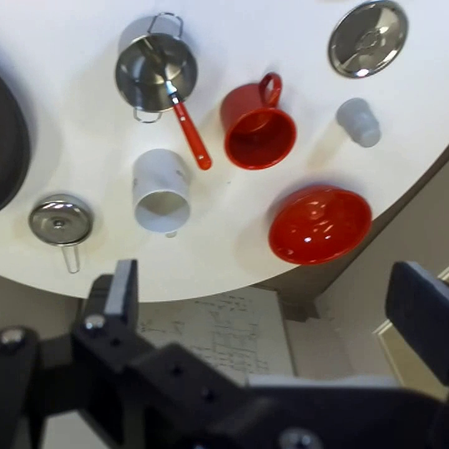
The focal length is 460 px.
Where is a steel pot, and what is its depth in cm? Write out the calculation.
Location: (159, 28)
Endpoints: (115, 81), (193, 54)
Size in the image = sqrt((193 - 115)**2 + (81 - 54)**2) = 83 px
Actual size ~ 9.3 cm
Depth = focal length * actual size / size in the image = 460 * 9.3 / 83 = 51.5 cm
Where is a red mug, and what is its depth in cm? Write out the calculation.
Location: (259, 126)
Endpoints: (243, 85), (269, 167)
Size in the image = sqrt((269 - 243)**2 + (167 - 85)**2) = 86 px
Actual size ~ 11.2 cm
Depth = focal length * actual size / size in the image = 460 * 11.2 / 86 = 59.9 cm
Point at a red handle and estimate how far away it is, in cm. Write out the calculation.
Location: (189, 130)
Endpoints: (176, 103), (207, 169)
Size in the image = sqrt((207 - 176)**2 + (169 - 103)**2) = 73 px
Actual size ~ 8.6 cm
Depth = focal length * actual size / size in the image = 460 * 8.6 / 73 = 54.2 cm
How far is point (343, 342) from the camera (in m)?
2.010
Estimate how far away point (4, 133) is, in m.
0.629
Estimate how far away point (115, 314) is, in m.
0.123
